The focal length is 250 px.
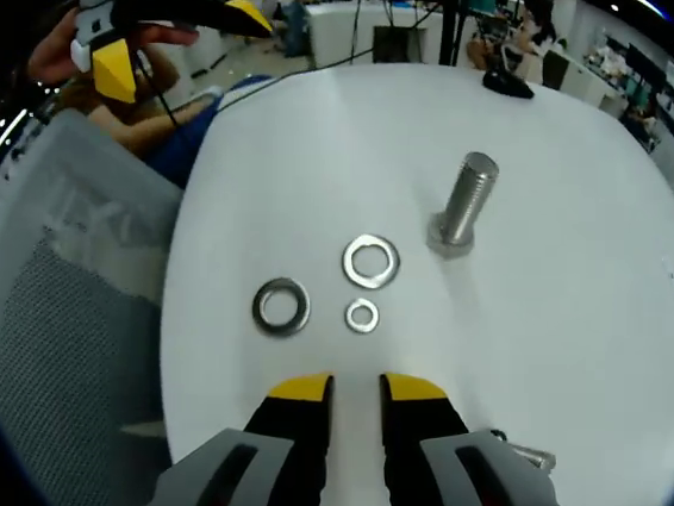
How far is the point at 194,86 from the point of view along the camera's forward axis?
2730 millimetres

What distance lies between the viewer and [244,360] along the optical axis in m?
0.131

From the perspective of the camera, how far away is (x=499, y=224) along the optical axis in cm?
16.0

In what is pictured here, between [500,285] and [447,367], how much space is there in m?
0.065

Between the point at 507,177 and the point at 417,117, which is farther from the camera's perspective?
the point at 417,117

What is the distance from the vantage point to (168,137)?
1.680 ft

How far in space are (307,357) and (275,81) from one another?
1.219 ft

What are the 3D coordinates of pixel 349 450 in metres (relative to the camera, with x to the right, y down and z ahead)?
(0.005, 0.101, 0.100)

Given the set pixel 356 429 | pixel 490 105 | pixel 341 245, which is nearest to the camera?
pixel 356 429

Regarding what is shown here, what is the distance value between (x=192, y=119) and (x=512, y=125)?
718 millimetres

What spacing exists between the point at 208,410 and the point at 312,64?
3.219 m

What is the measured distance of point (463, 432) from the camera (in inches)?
2.21

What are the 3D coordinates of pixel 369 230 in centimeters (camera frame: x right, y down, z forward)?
(2.2, -1.5, 16.7)

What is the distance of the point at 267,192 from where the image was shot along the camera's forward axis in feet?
0.642

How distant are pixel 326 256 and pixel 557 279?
171mm

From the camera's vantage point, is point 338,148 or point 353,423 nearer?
point 353,423

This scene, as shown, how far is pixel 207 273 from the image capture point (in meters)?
0.163

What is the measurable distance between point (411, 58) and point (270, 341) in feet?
7.405

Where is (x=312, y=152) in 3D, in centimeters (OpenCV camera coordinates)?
(-2.2, -9.0, 21.6)

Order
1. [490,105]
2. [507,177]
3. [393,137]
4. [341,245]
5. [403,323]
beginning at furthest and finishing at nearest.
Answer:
[490,105], [393,137], [507,177], [341,245], [403,323]

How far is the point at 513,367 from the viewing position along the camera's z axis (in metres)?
0.110

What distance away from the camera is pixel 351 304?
0.462ft

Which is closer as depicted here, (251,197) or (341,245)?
(341,245)
